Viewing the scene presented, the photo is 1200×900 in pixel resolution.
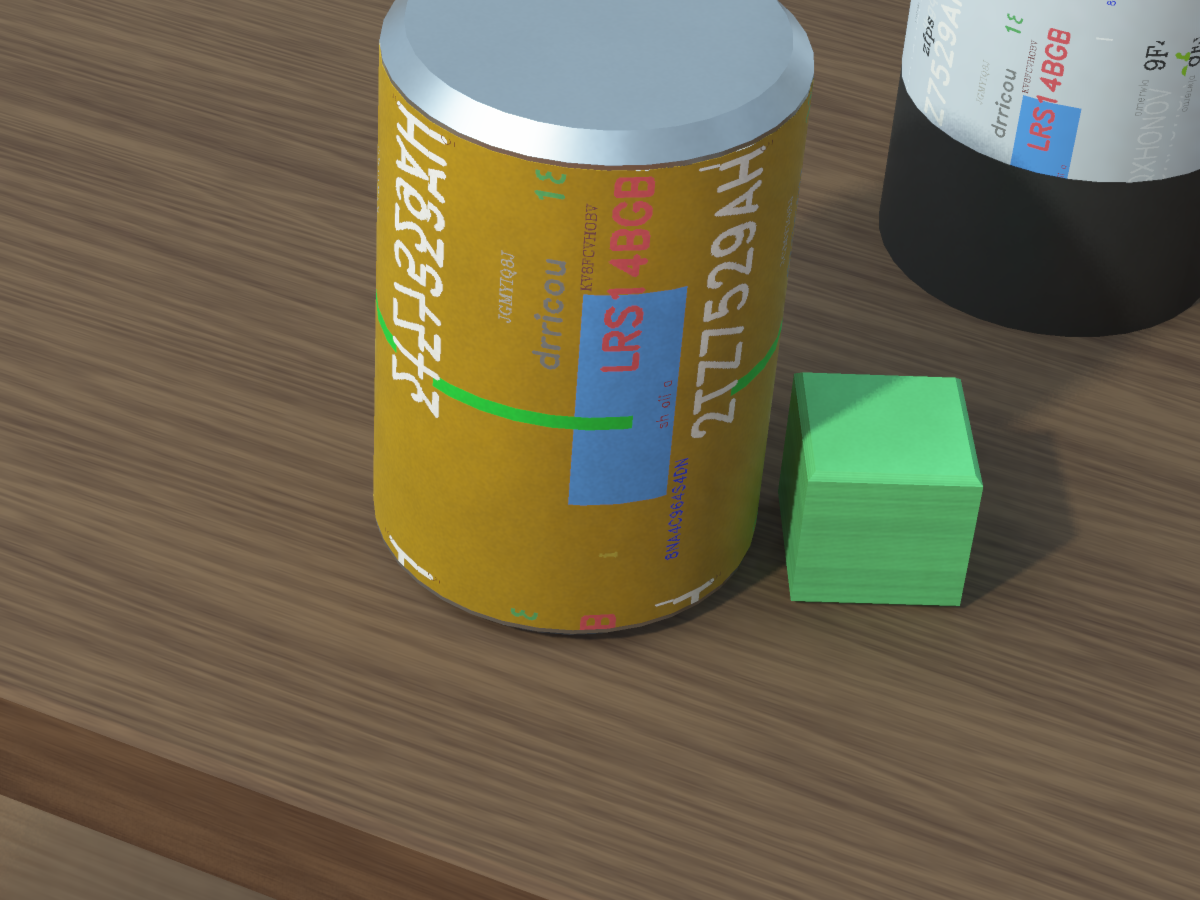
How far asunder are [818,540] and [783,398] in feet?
0.22

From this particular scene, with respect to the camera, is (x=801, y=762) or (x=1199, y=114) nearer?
(x=801, y=762)

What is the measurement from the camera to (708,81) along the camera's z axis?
44.7cm

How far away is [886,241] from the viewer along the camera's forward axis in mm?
606

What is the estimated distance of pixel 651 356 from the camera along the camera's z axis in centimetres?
45.9

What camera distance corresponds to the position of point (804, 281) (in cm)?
59.5

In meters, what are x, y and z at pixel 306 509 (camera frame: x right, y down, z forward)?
(-0.057, 0.012, 0.525)

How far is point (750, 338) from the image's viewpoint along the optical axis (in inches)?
18.58

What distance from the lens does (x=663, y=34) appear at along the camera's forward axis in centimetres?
45.8

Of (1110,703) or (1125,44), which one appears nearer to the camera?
(1110,703)

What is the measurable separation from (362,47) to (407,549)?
7.75 inches

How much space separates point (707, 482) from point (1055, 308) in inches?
5.06

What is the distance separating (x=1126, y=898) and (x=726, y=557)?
0.10 m

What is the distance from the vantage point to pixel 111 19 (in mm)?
663

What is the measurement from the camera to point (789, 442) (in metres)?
0.52

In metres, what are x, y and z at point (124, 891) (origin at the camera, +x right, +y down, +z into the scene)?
(-0.237, 0.220, 1.348)

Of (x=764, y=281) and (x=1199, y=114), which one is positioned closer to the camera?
(x=764, y=281)
